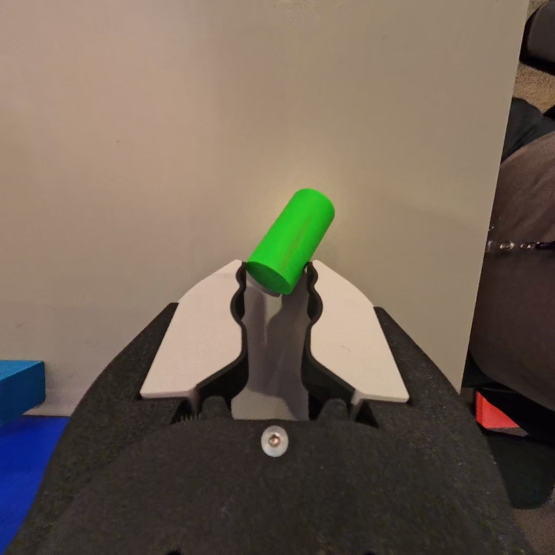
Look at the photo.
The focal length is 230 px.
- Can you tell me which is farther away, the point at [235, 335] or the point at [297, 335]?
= point at [297, 335]
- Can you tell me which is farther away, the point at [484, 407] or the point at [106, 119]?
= point at [484, 407]
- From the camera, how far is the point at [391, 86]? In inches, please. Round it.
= 7
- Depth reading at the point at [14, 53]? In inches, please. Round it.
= 6
